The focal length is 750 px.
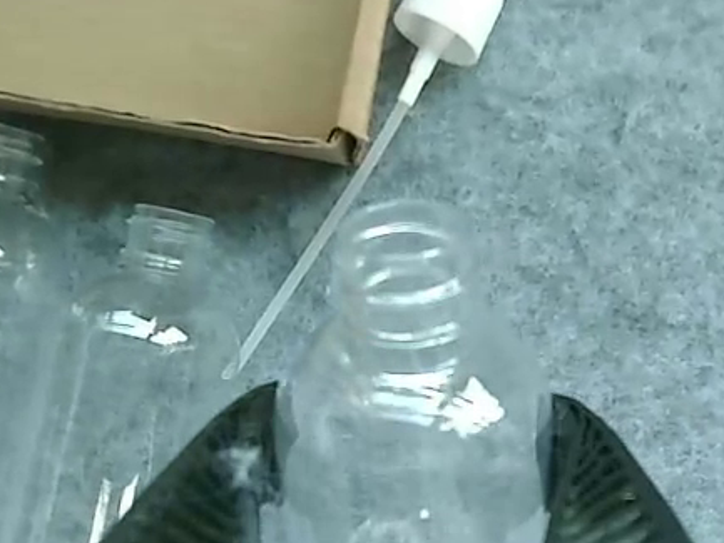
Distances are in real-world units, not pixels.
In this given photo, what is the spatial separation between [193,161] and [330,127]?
36 mm

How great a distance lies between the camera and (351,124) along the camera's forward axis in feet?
0.498

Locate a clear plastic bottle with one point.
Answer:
[410, 498]

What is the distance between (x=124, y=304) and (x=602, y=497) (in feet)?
0.451

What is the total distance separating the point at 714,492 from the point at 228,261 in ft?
0.460

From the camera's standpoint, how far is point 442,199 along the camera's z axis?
194mm

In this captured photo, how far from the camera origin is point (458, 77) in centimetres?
19.4

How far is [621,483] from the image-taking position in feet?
0.319

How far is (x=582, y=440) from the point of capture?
10.8cm

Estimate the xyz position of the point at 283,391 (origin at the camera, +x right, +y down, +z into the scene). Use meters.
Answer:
(-0.013, 0.020, 0.125)

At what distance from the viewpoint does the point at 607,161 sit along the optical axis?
0.192 m

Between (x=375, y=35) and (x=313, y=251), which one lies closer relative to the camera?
(x=375, y=35)

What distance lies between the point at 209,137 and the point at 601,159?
0.322 ft

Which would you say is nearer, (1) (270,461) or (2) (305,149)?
(1) (270,461)

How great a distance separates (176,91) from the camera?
19.5 centimetres

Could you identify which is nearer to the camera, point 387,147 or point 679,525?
point 679,525

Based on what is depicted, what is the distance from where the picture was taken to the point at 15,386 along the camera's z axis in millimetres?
197

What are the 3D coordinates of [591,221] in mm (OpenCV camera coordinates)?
(60, -13, 192)
